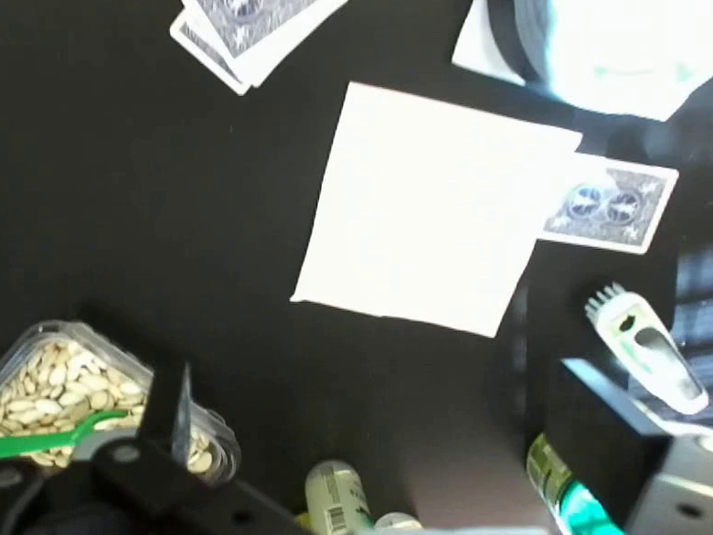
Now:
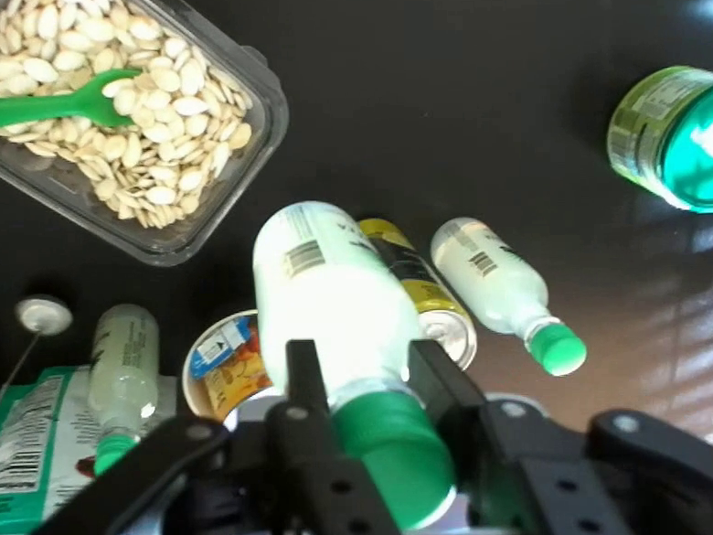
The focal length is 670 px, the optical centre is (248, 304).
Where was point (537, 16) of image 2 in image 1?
[461, 374]
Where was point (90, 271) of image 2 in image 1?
hidden
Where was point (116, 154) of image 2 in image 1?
hidden
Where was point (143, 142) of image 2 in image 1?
hidden
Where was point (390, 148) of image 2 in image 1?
[337, 458]
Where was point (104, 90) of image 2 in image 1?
[96, 426]
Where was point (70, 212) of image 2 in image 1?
hidden
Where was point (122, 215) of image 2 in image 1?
hidden
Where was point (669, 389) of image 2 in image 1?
out of view
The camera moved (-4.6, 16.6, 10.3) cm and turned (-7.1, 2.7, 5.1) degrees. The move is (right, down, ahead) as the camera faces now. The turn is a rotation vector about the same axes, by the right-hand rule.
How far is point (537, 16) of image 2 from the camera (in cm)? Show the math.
In image 1: (461, 374)
Lens distortion: small
Without the rotation = (461, 374) rotated by (7.1, -2.7, -5.1) degrees = (428, 273)
Parallax in y = 273 − 16 = 257 px
Pixels from centre = 273 − 304 = -31 px
Depth = (focal length × move down − pixels from centre × move ahead) ÷ parallax = (670 × 16.6 − (-31) × 10.3) ÷ 257 = (11122 − (-319.3)) ÷ 257 = 11441.3 ÷ 257 = 44.5 cm
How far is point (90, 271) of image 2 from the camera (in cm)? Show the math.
In image 1: hidden, so can't triangulate
Estimated depth ≈ 50.6 cm
